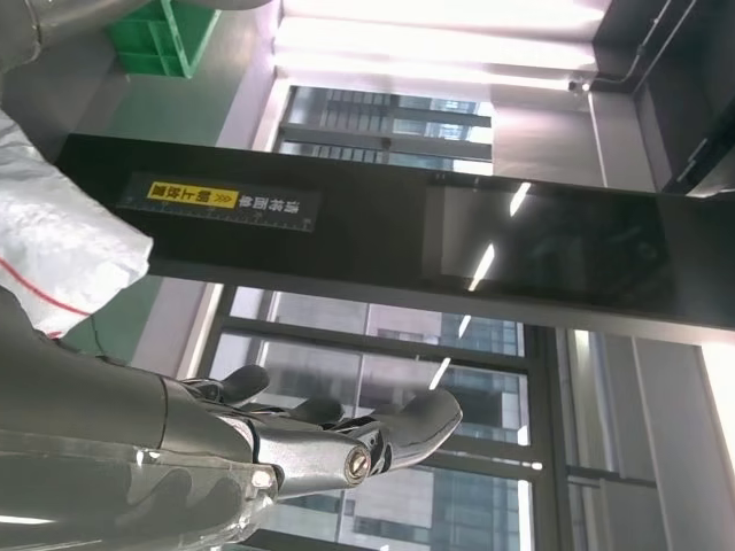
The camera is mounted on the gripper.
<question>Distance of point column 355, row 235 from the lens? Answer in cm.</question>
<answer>49.6 cm from the camera.</answer>
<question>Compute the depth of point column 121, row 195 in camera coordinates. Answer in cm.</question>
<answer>Somewhere near 49.9 cm.</answer>
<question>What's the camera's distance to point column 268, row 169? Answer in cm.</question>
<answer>Maybe 53.1 cm.</answer>
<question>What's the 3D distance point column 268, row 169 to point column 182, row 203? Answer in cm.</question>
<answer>9.9 cm or so.</answer>
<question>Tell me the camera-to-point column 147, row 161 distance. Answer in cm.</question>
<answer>Roughly 52.3 cm.</answer>
